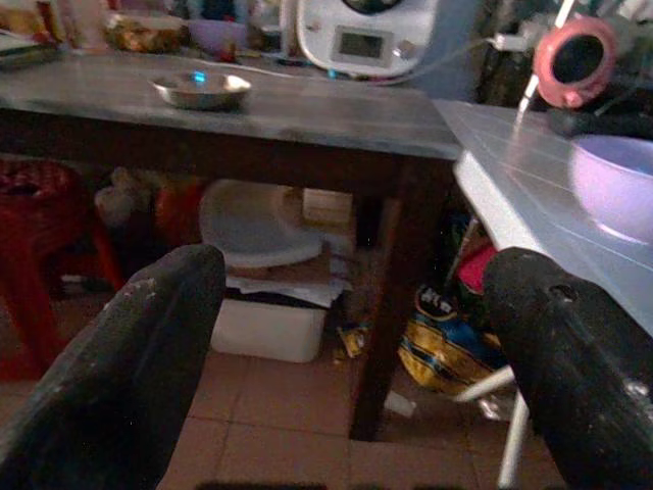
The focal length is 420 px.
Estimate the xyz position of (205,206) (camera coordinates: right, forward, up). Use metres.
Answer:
(-0.331, 1.108, 0.096)

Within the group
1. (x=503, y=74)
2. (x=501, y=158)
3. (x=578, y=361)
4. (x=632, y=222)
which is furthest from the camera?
(x=503, y=74)

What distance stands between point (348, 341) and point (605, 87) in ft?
2.588

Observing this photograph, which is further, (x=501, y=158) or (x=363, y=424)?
(x=363, y=424)

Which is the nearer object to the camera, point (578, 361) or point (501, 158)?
point (578, 361)

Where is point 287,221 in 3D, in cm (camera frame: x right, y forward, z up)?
(-11.3, 110.6, 5.8)

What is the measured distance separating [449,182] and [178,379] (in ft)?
1.733

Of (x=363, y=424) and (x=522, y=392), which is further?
(x=363, y=424)

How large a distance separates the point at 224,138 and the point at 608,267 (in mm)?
440

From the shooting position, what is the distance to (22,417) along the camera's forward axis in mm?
54

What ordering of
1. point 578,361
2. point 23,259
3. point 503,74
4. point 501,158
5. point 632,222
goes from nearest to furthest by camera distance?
1. point 578,361
2. point 632,222
3. point 501,158
4. point 23,259
5. point 503,74

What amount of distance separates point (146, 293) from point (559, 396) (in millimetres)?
72

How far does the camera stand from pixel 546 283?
0.079m

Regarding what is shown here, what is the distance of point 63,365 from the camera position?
59 millimetres

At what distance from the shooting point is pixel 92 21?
834 mm

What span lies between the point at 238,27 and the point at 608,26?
734mm

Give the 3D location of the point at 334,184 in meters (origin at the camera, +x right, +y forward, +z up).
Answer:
(0.006, 0.568, 0.080)

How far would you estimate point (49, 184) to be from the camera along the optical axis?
33.78 inches

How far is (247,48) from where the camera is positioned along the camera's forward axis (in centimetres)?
100.7

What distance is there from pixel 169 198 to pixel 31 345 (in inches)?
17.75

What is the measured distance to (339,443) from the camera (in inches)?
36.25

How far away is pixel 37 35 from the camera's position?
77.6 centimetres

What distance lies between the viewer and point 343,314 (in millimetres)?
1078
